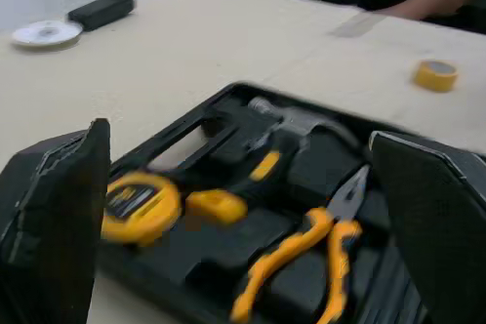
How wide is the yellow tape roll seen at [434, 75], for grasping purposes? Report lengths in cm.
Approximately 4.6 centimeters.
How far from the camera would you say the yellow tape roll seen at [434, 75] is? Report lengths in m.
Approximately 0.469 meters.
